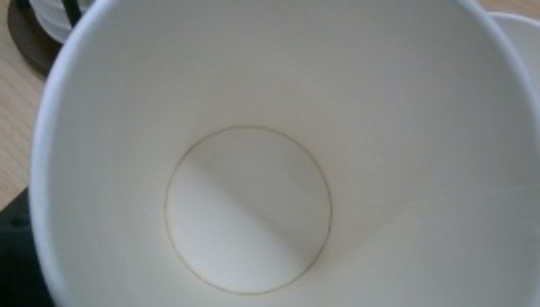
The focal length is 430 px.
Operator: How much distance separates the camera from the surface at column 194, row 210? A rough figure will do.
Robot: Around 13 centimetres
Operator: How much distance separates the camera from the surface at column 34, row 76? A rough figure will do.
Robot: Around 23 centimetres
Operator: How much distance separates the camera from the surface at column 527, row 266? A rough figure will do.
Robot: Around 7 centimetres
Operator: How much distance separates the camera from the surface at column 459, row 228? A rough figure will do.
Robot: Around 8 centimetres
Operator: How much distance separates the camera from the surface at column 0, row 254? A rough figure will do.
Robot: Around 6 centimetres
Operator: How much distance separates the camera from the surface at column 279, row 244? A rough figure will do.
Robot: Around 13 centimetres
